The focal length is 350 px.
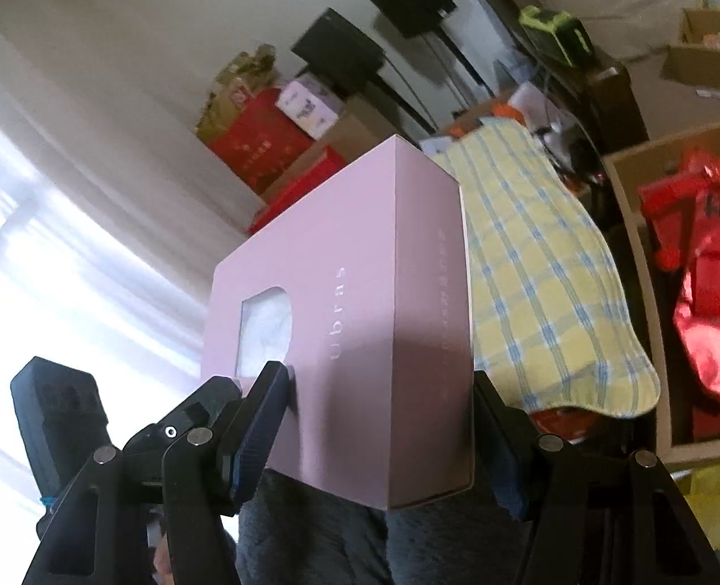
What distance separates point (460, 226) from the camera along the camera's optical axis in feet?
0.383

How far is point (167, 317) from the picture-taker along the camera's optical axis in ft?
2.280

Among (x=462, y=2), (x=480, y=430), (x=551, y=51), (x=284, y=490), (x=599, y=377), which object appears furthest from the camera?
(x=462, y=2)

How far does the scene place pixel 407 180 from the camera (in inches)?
4.16

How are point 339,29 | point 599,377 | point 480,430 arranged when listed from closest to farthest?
point 480,430, point 599,377, point 339,29

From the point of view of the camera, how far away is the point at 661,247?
236 millimetres

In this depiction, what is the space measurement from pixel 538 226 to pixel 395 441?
0.269 m

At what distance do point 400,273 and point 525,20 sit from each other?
0.642 metres

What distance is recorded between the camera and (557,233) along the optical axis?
263 mm

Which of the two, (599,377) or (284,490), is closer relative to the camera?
(599,377)

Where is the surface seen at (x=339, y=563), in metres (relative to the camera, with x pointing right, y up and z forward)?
(-0.027, -0.307, 0.305)

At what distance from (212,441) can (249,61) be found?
1010mm

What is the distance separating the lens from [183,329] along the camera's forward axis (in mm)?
717

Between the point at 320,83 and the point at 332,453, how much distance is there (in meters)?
1.008

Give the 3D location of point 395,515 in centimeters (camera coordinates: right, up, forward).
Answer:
(2.6, -17.7, 23.3)

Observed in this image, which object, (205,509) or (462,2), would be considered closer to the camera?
(205,509)

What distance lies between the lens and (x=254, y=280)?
16.7 centimetres

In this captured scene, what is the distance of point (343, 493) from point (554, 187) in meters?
0.341

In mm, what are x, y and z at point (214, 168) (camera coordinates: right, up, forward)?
(-413, 344, 876)

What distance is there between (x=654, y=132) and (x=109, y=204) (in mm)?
1095

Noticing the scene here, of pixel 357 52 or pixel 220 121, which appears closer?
pixel 357 52

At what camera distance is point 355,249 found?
4.28 inches

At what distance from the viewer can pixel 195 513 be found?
51 mm
